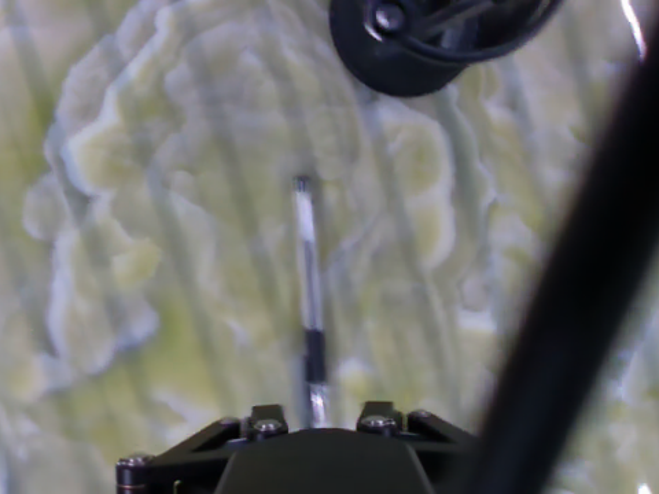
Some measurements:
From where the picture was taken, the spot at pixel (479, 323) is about 35.1 cm away.
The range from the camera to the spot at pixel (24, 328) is 32.2 cm.
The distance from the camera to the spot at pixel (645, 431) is 36.6 cm.
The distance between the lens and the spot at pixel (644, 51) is 34.9 cm.
